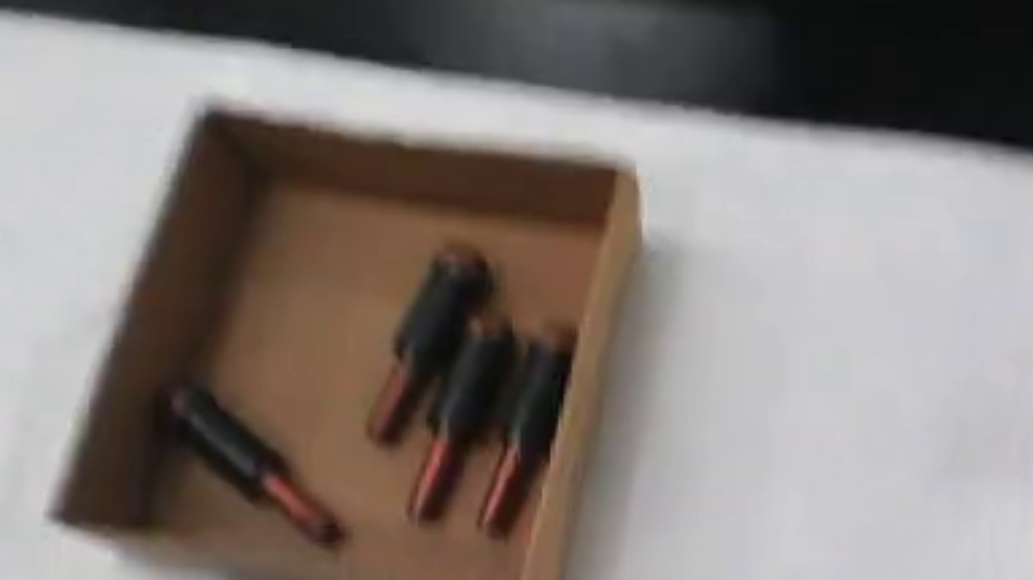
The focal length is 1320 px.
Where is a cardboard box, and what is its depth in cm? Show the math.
Location: (295, 284)
Edges: (128, 303), (599, 411)
Apparent span = √((599 - 128)² + (411 - 303)²) = 483 px
True span ≈ 14.9 cm
Depth = focal length × true span / apparent span = 1320 × 14.9 / 483 = 40.7 cm
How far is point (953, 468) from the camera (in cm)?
38.5
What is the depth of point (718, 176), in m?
0.421
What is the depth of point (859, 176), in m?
0.413
